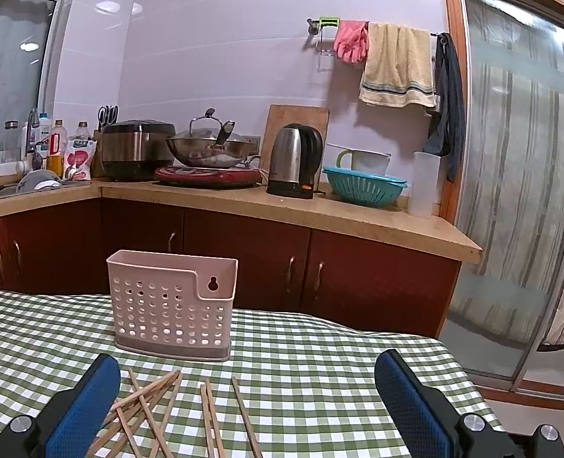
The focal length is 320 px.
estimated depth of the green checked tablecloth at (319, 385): 41 centimeters
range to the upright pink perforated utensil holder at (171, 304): 40 centimeters
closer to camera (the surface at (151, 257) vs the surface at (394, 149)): The surface at (151, 257)
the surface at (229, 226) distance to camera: 82 centimeters
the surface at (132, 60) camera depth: 149 centimeters
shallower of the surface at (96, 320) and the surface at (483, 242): The surface at (96, 320)
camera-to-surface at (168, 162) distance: 119 centimeters
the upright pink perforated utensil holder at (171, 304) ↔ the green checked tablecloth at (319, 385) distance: 24 centimeters
